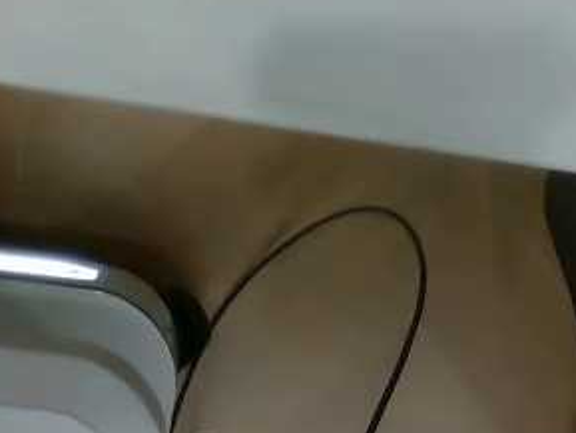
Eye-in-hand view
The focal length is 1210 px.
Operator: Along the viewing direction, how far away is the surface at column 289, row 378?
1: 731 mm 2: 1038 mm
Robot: 2: 1038 mm
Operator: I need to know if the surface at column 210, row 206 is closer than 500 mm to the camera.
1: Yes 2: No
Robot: 2: No
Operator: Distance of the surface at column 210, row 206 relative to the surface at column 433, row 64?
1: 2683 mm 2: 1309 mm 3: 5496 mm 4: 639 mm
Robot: 4: 639 mm
